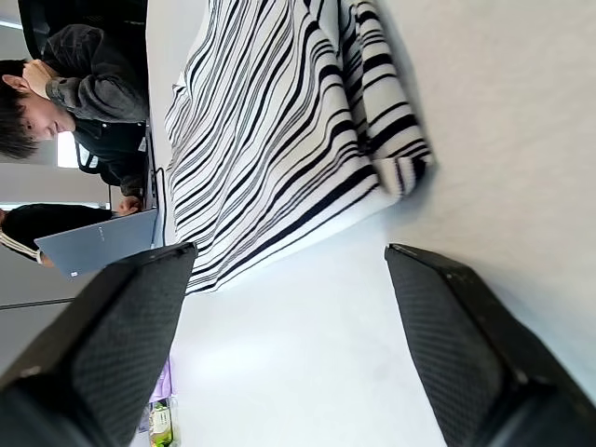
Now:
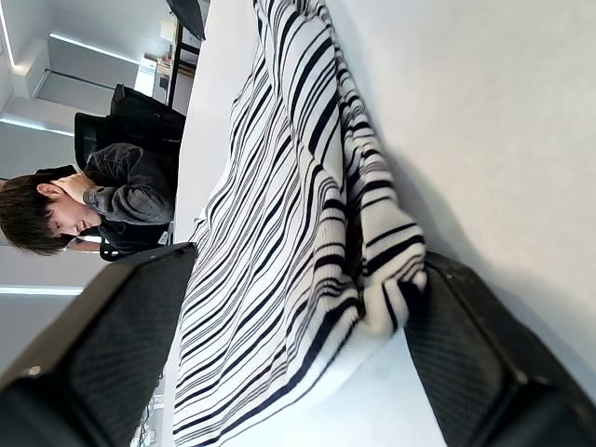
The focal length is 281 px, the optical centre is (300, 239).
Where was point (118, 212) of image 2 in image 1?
[88, 107]
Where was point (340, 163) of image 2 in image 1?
moved
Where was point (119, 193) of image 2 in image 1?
[85, 84]
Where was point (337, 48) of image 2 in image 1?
out of view
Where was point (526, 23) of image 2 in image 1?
out of view
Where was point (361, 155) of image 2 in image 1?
moved
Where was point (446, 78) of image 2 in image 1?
out of view
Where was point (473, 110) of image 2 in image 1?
out of view
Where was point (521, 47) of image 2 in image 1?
out of view
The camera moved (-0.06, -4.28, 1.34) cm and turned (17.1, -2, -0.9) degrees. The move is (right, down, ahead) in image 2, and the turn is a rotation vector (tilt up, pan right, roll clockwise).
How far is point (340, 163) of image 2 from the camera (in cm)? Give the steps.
Match in image 1: it moved, so can't triangulate
Depth by eye ≈ 10.2 cm
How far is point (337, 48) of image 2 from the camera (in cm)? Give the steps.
Match in image 1: out of view, so can't triangulate
Depth by eye ≈ 13.3 cm
